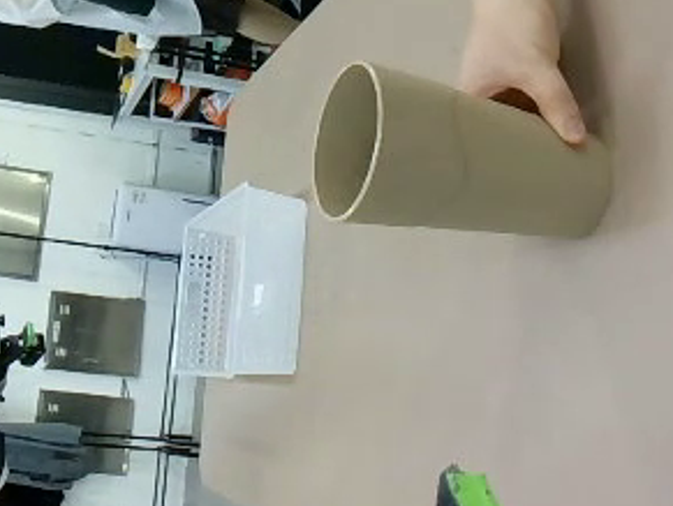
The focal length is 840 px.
Question: Guess how far the surface at [216, 158] is from the lens.
1. 4.39 metres
2. 9.51 metres
3. 20.62 metres
4. 44.71 metres
Answer: 1.

Question: Compute the depth of the surface at [597, 109] in camera coordinates.
1. 0.26 metres
2. 0.49 metres
Answer: 2.

Question: Estimate the real-world distance between the cup seen at [456, 149] and the surface at [311, 259].
1. 0.48 metres
2. 0.78 metres
Answer: 1.

Question: If you stretched a string from the surface at [165, 229] straight to the surface at [163, 105], how long would it be?
1. 0.16 metres
2. 0.75 metres
3. 0.35 metres
Answer: 2.

Question: How far from the surface at [15, 130] is the surface at [597, 109]?
1. 1.44 metres
2. 2.39 metres
3. 3.98 metres
Answer: 3.

Question: I need to know: is the surface at [165, 229] over 7 metres from the camera?
1. Yes
2. No
Answer: 2.

Question: how far away is the cup seen at [456, 149] from the camera in this shot
1. 0.25 metres
2. 0.42 metres
Answer: 2.

Question: Could you estimate how far the surface at [163, 105] is from the camera?
1. 0.86 metres
2. 1.75 metres
3. 0.42 metres
4. 3.57 metres
Answer: 4.

